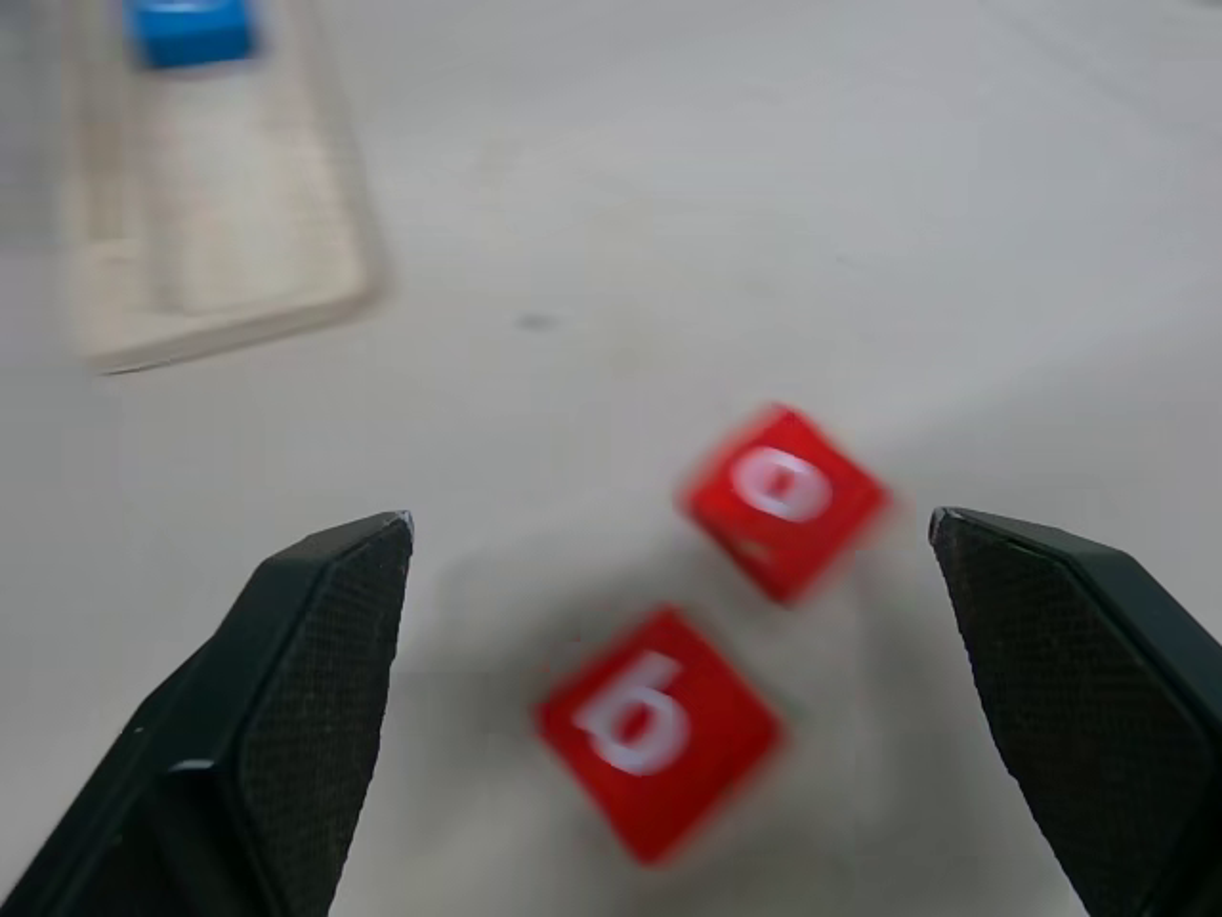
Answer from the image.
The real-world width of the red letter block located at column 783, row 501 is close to 2.9 cm.
